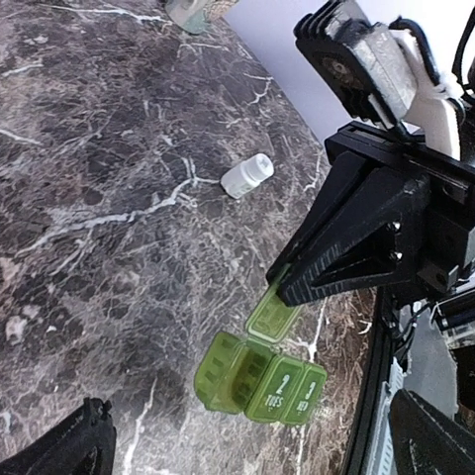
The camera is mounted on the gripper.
To point the jaws dead-on at the white bottle at (255, 170), how much should they move horizontally and vertically in the tool frame? In centimetres, please. Use signs: + is right and down. [+0.6, -1.5]
does the gripper need to shift right to line up with the green container at (301, 406)
(Y/N) Y
would 20 cm of forward travel leave the gripper short of the white bottle at (255, 170)
(Y/N) Y
